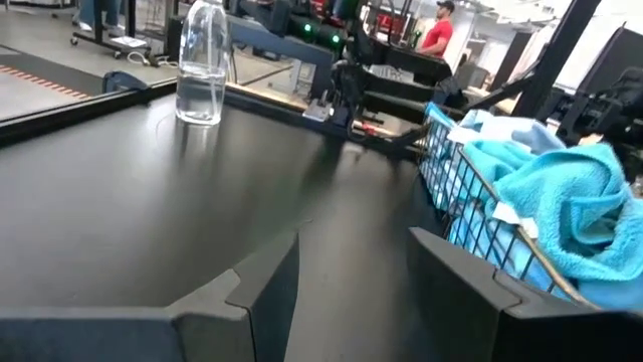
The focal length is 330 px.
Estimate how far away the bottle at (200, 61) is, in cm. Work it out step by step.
True size ~ 7.5 cm
Edge pixels: (179, 59), (227, 64)
Size in the image = sqrt((227 - 179)**2 + (64 - 59)**2) = 48 px
Depth = focal length * true size / size in the image = 330 * 7.5 / 48 = 51.6 cm
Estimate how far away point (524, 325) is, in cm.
5.3
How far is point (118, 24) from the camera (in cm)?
403.9
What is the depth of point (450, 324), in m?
0.077
